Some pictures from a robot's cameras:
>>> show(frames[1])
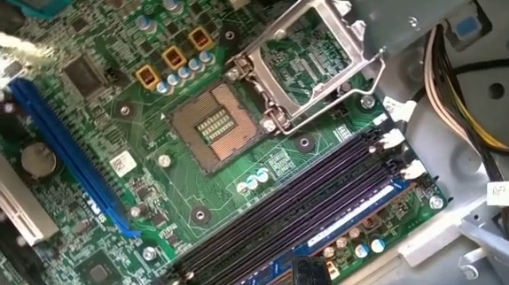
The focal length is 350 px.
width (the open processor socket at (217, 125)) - 3.9cm
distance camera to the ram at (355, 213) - 18.7cm
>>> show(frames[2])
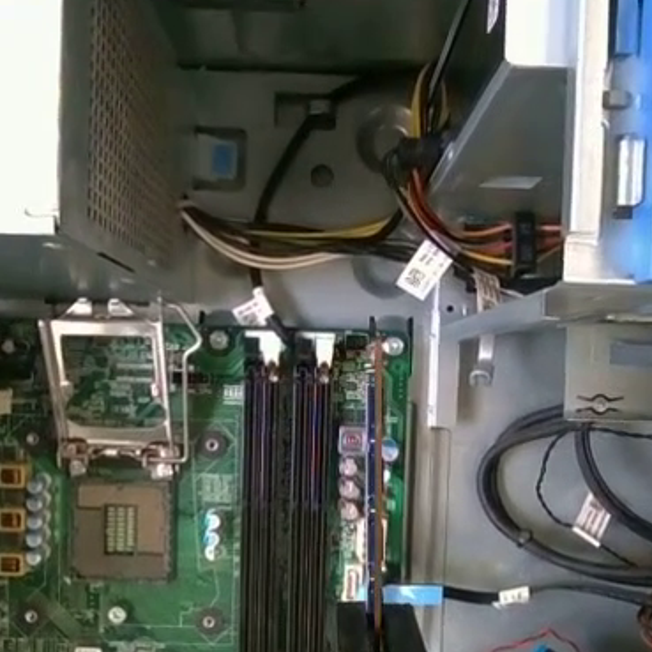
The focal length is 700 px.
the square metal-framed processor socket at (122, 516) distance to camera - 29.0cm
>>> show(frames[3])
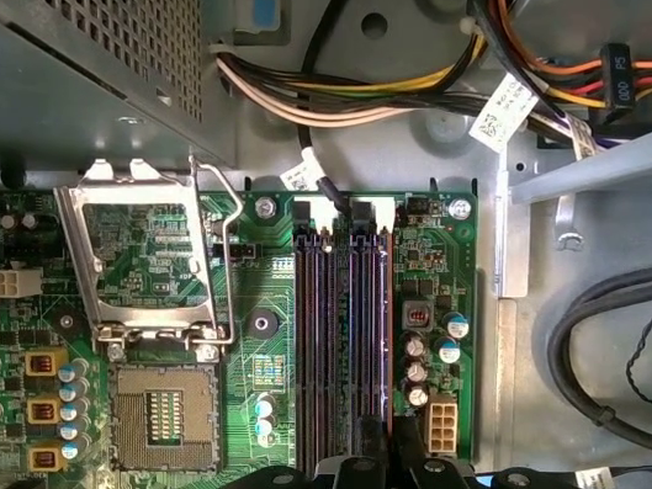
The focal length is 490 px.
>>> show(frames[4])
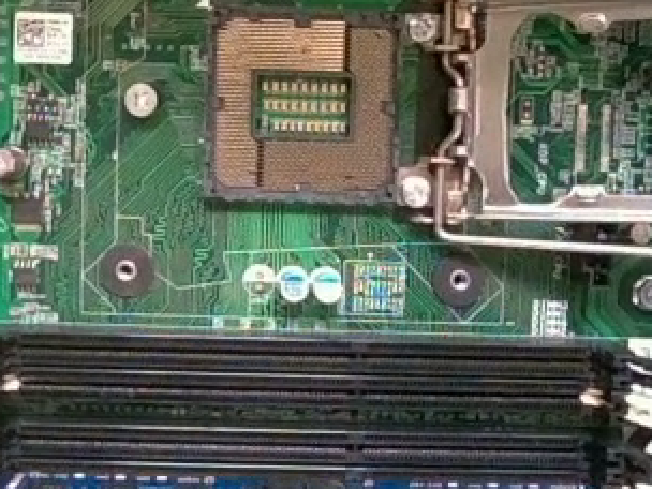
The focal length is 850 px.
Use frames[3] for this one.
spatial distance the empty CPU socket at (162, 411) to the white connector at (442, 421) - 10.6cm
